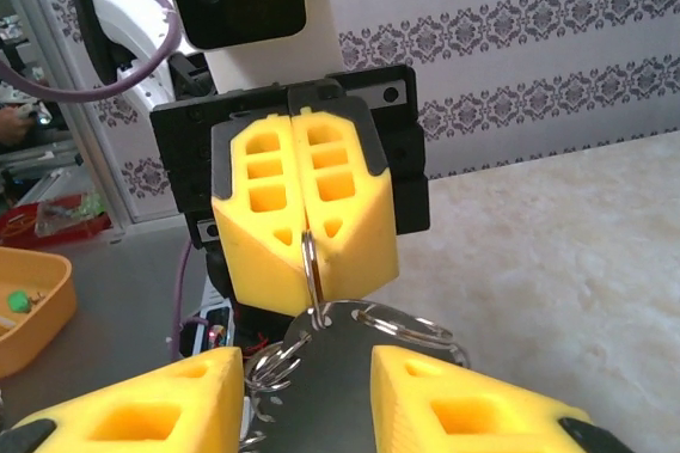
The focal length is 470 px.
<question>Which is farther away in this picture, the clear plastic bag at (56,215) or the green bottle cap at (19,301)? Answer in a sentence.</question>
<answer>Ranking the clear plastic bag at (56,215) and the green bottle cap at (19,301) by depth, the farther comes out as the clear plastic bag.</answer>
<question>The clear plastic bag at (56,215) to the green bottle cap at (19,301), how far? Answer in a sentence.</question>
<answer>The green bottle cap at (19,301) lies at a distance from the clear plastic bag at (56,215) of about 20.6 centimetres.</answer>
